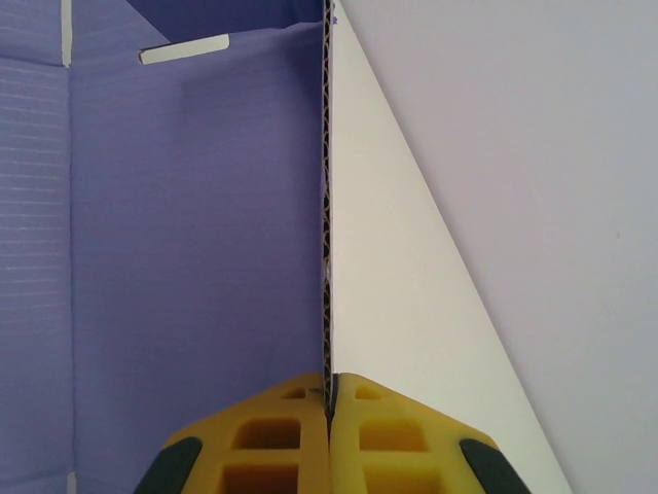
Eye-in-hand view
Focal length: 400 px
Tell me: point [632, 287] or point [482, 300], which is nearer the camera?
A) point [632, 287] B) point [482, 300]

A

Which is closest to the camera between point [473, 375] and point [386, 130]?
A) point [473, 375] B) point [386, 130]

A

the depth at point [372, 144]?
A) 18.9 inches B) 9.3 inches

A

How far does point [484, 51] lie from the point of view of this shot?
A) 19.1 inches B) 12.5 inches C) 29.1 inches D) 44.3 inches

A

